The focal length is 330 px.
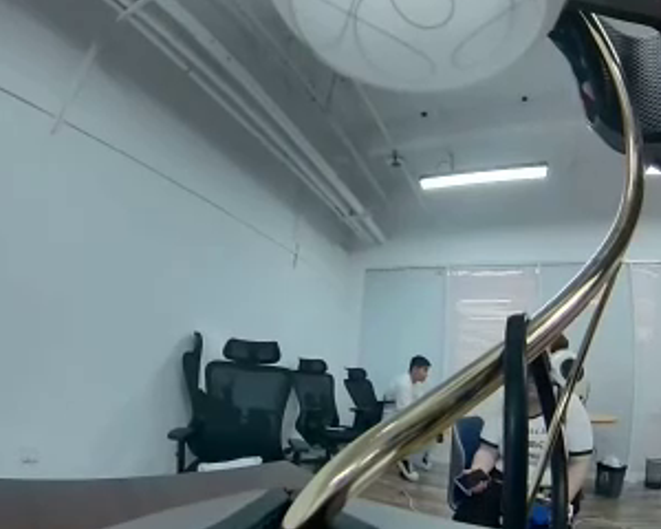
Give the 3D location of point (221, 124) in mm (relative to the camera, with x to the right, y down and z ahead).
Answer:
(-834, -1125, 2489)

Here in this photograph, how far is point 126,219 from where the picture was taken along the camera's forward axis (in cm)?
170.1

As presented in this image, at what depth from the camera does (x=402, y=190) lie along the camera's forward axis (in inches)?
173.62

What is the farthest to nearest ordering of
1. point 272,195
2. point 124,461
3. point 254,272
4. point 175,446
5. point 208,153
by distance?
point 272,195
point 254,272
point 208,153
point 175,446
point 124,461

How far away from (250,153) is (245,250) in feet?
2.853

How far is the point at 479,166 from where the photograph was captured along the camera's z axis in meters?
3.837

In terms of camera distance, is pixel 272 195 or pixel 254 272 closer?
pixel 254 272

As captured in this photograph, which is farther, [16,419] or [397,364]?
[397,364]

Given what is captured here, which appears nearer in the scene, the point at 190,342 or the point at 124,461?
the point at 124,461

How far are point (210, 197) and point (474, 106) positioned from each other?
2.671m

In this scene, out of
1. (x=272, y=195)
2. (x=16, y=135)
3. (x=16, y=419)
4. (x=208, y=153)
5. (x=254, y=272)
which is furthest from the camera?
(x=272, y=195)

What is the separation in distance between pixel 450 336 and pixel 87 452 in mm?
3556

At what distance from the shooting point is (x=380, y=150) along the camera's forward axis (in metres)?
3.538

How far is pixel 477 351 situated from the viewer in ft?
11.444

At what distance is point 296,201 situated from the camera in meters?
3.392

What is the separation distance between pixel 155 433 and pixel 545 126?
4022 mm

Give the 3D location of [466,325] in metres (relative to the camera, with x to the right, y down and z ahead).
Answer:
(1.543, 0.656, 3.624)

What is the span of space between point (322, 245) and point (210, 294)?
5.832 ft

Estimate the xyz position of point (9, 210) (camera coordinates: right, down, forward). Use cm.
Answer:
(-143.5, -30.4, 112.9)

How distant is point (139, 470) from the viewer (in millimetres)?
1521

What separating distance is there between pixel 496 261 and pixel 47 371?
4131mm

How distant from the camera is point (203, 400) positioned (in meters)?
1.652

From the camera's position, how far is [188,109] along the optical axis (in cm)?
218.7
